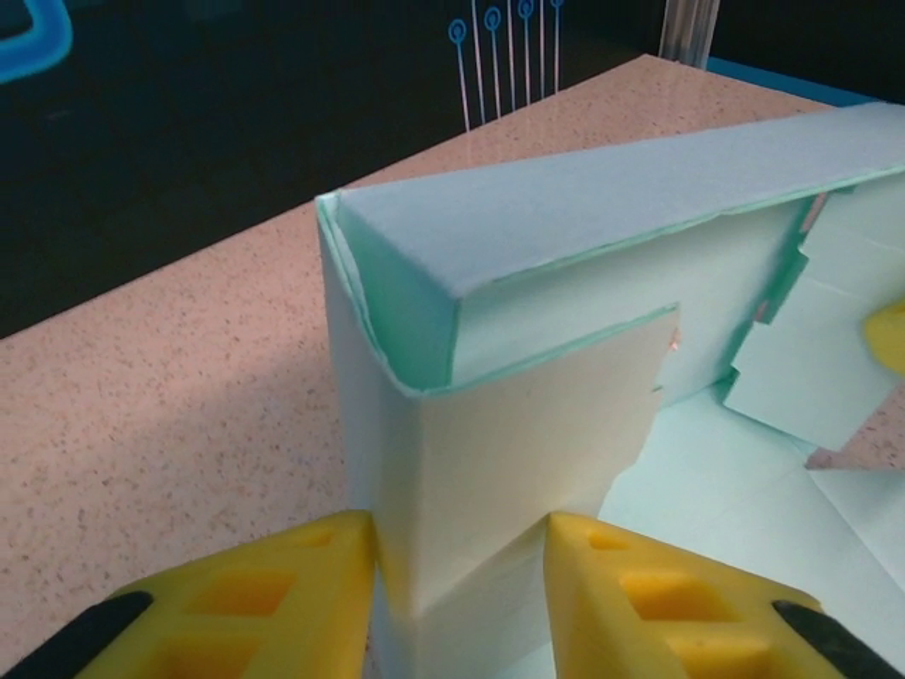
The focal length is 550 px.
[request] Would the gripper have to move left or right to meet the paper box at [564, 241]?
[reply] Right, I think.
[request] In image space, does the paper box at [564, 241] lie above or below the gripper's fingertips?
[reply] The paper box at [564, 241] appears above the gripper's fingertips in the picture.
